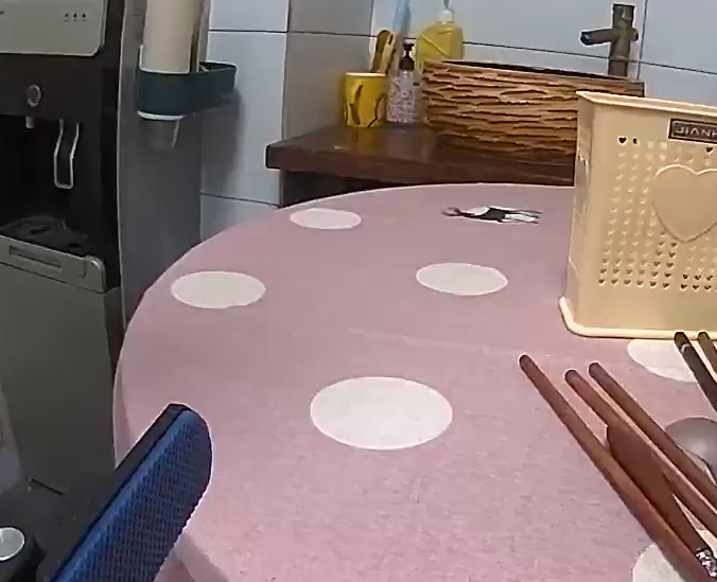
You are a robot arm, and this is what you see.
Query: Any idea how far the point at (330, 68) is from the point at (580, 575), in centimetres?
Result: 113.5 centimetres
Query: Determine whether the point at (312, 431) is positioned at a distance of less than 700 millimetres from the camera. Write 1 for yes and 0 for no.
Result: 1
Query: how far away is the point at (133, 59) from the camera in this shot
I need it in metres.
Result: 0.889 metres
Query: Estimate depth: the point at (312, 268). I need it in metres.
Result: 0.513 metres
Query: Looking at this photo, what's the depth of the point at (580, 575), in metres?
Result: 0.217 metres
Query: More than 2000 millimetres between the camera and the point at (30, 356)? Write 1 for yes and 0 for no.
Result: 0
